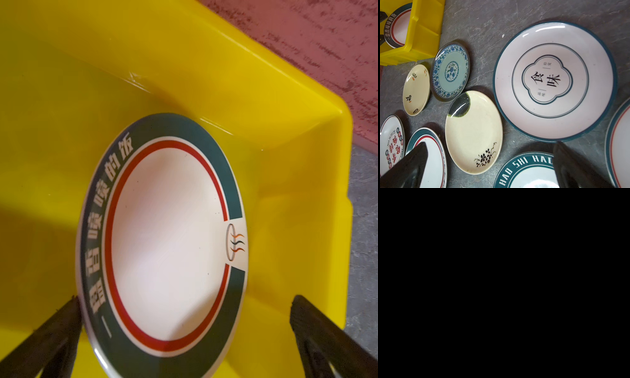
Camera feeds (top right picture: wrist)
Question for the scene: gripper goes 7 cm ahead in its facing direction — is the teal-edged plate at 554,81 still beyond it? yes
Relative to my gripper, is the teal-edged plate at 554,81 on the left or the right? right
